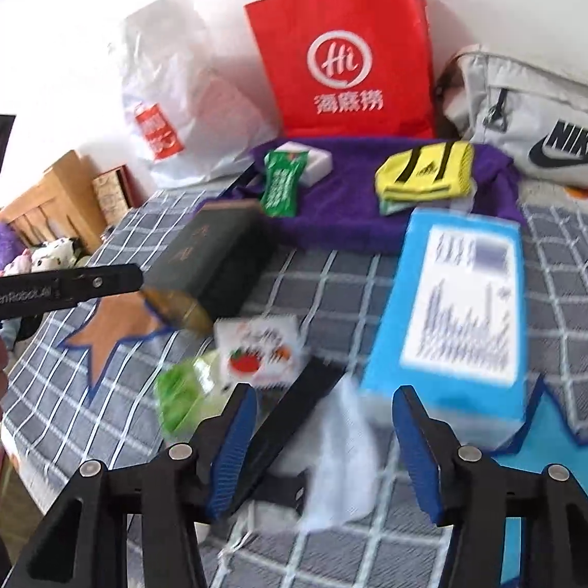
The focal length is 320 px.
Width-wise, the strawberry sachet comes in at 7 cm.
The estimated depth of the black strip from the camera is 21 cm.
The blue tissue pack has a depth from the camera of 17 cm.
Between the strawberry sachet and the grey Nike bag, the one closer to the camera is the strawberry sachet.
Looking at the green packet and the white cloth, what sits nearer the lens is the white cloth.
